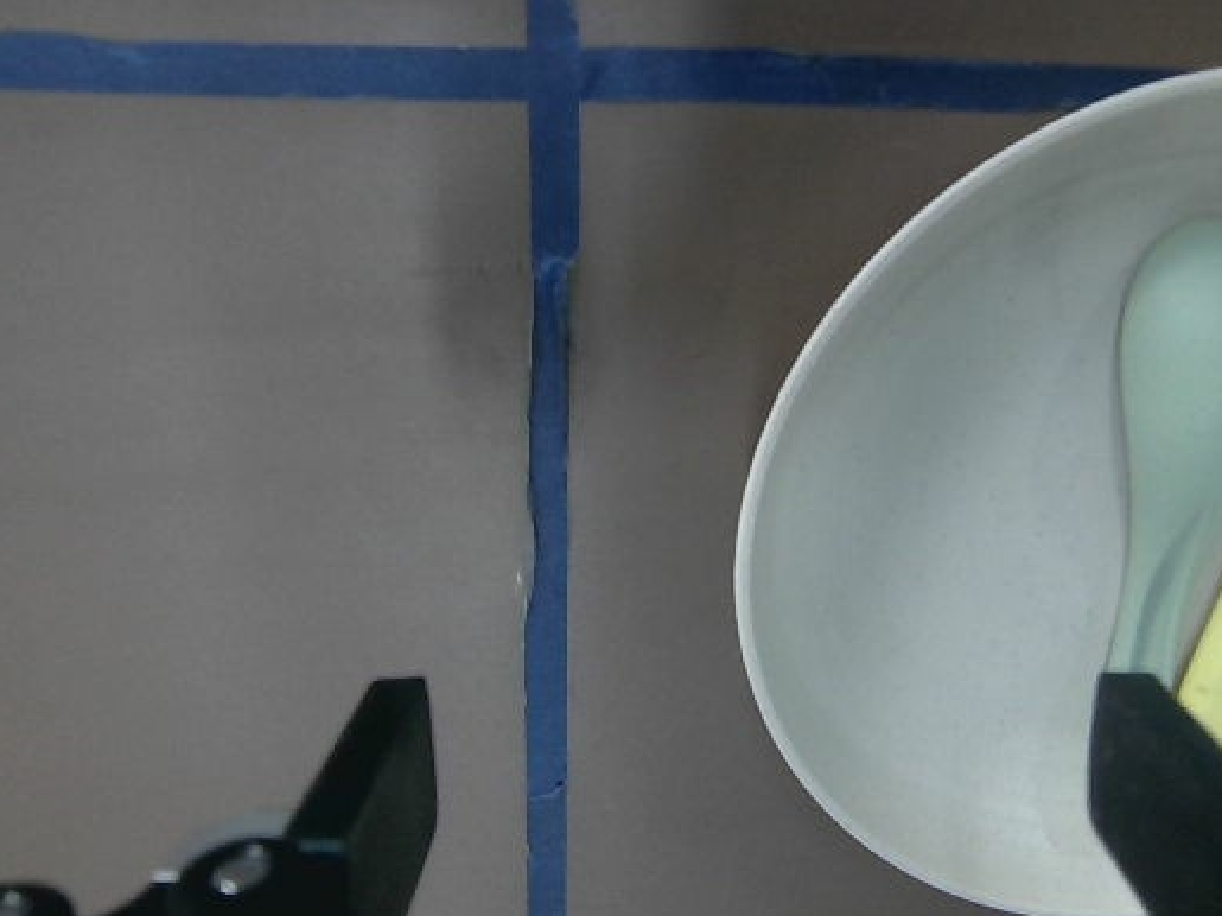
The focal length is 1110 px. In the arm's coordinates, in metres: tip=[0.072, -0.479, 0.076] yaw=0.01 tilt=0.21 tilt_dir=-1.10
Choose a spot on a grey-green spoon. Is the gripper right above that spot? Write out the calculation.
Grey-green spoon: pixel (1208, 328)
Where the gripper would land: (701, 448)
Gap right in the image ≈ 0.103 m
Gap up in the image ≈ 0.026 m
Image right, in the arm's axes = (cos(yaw), sin(yaw)) = (cos(0.01), sin(0.01)) = (1.000, 0.010)
Image up, in the arm's axes = (-sin(yaw), cos(yaw)) = (-0.010, 1.000)
Move = gap right × image right + gap up × image up = 0.103 × (1.000, 0.010) + 0.026 × (-0.010, 1.000) = (0.103, 0.027) m
Goal = tip + move = (0.072, -0.479) + (0.103, 0.027) = (0.175, -0.452) m
Distance to move = √(0.103² + 0.027²) = 0.106 m
Lined up (within 0.02 m)? 0.106 ≥ 0.02, so no
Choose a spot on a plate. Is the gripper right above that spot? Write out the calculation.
Plate: pixel (933, 530)
Where the gripper would land: (701, 448)
Gap right in the image ≈ 0.053 m
Gap up in the image ≈ -0.023 m
Image right, in the arm's axes = (cos(yaw), sin(yaw)) = (cos(0.01), sin(0.01)) = (1.000, 0.010)
Image up, in the arm's axes = (-sin(yaw), cos(yaw)) = (-0.010, 1.000)
Move = gap right × image right + gap up × image up = 0.053 × (1.000, 0.010) + (-0.023) × (-0.010, 1.000) = (0.053, -0.022) m
Goal = tip + move = (0.072, -0.479) + (0.053, -0.022) = (0.125, -0.501) m
Distance to move = √(0.053² + (-0.022)²) = 0.057 m
Lined up (within 0.02 m)? 0.057 ≥ 0.02, so no
